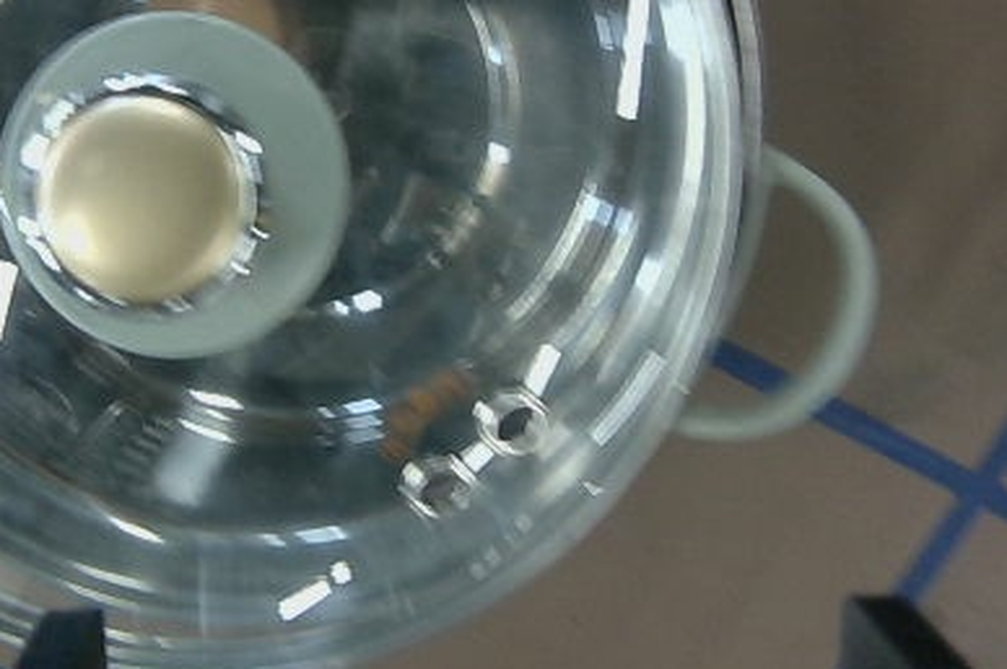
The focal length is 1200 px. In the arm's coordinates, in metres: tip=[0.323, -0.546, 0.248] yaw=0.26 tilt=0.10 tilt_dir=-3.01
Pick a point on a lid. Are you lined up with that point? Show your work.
Lid: pixel (208, 123)
Where the gripper would land: (485, 304)
Gap right in the image ≈ -0.048 m
Gap up in the image ≈ 0.067 m
Image right, in the arm's axes = (cos(yaw), sin(yaw)) = (cos(0.26), sin(0.26)) = (0.966, 0.257)
Image up, in the arm's axes = (-sin(yaw), cos(yaw)) = (-0.257, 0.966)
Move = gap right * image right + gap up * image up = -0.048 * (0.966, 0.257) + 0.067 * (-0.257, 0.966) = (-0.064, 0.052) m
Target = tip + move = (0.323, -0.546) + (-0.064, 0.052) = (0.259, -0.494) m
Distance to move = sqrt((-0.064)^2 + 0.052^2) = 0.082 m
Lined up (within 0.02 m)? 0.082 >= 0.02, so no
